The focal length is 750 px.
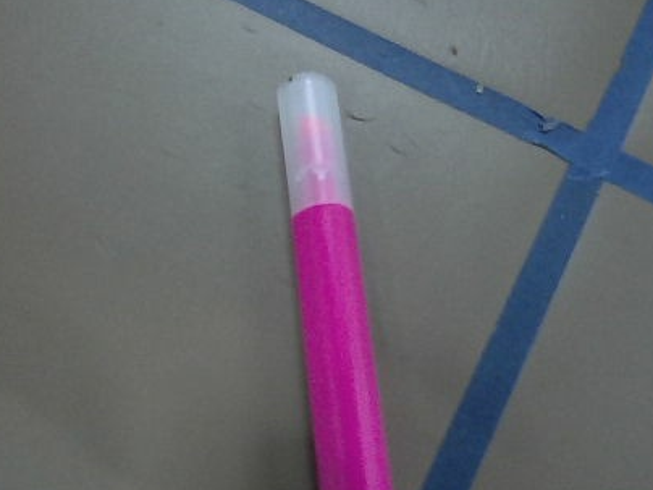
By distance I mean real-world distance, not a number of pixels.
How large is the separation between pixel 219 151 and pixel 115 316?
0.163 feet

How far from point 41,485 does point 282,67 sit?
0.120m

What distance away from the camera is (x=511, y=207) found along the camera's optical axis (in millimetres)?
194

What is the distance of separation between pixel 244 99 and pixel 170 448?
91 mm

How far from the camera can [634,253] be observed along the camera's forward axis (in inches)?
7.54

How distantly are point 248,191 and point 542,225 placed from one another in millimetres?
76

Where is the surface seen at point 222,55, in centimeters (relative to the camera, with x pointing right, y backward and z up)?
(-2.8, -20.4, 5.1)

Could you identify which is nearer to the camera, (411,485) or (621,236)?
(411,485)

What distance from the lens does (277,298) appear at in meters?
0.184

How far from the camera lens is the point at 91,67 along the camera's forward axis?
7.94 inches

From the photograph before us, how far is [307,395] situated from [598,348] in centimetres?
7.2

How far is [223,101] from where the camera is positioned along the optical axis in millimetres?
200

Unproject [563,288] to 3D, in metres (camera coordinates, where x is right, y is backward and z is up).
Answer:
(0.059, -0.188, -0.011)

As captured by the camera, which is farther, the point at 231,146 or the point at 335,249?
the point at 231,146

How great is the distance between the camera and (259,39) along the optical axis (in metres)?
0.207

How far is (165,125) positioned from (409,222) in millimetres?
69

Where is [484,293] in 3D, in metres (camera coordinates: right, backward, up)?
(0.039, -0.187, -0.012)

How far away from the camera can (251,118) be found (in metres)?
0.199

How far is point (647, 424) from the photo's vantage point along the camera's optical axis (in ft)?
0.585

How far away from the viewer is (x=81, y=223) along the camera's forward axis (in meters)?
0.188

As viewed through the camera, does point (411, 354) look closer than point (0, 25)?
Yes
